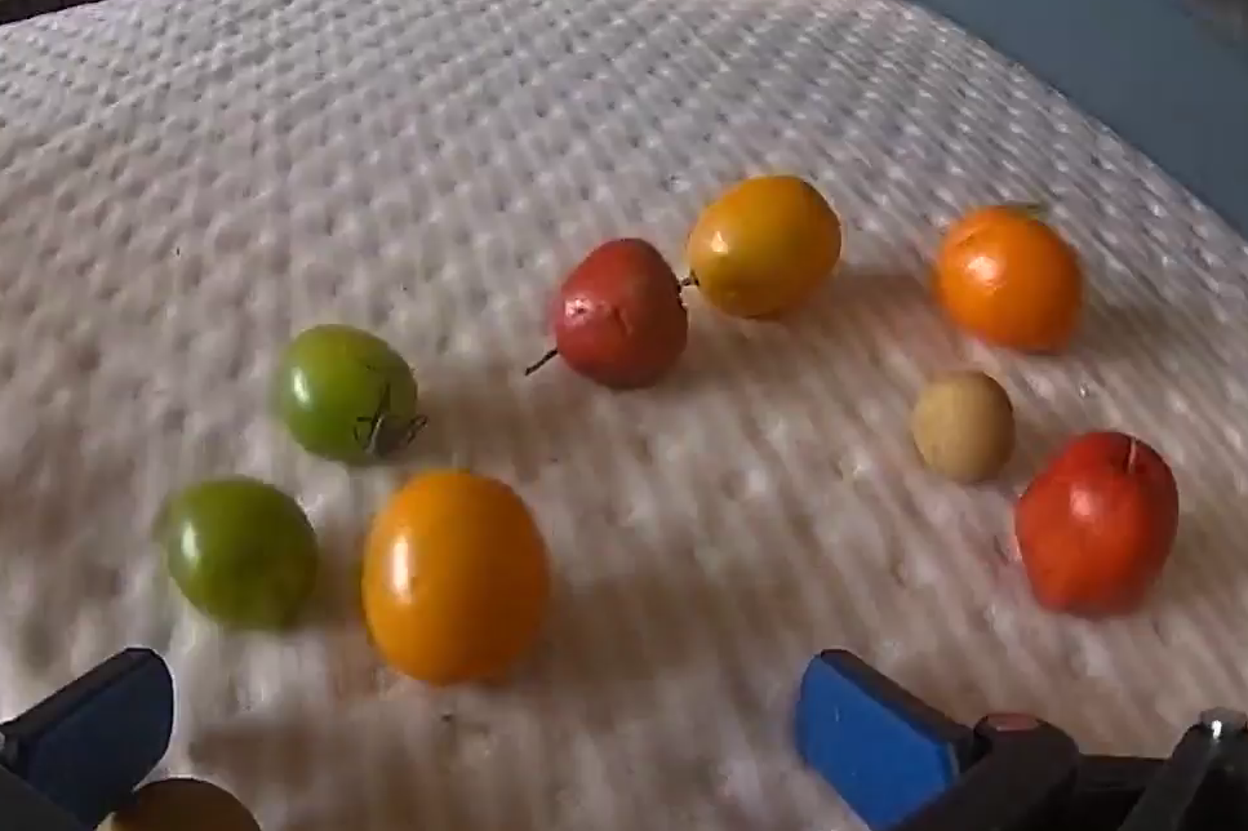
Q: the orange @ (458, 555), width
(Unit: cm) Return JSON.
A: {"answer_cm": 2.8}
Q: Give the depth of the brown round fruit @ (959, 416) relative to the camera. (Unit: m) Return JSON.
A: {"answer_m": 0.173}
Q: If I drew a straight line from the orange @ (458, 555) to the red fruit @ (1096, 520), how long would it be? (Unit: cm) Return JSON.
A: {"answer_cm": 10.7}
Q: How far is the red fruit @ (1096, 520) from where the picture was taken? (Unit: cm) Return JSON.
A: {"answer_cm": 13.9}
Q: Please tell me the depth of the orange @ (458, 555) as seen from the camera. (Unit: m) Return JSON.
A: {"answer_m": 0.140}
